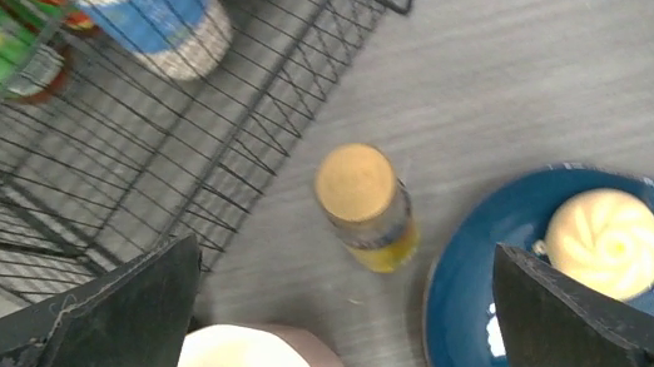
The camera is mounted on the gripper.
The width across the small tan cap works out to 1.1 inches.
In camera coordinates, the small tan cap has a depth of 7.5 inches.
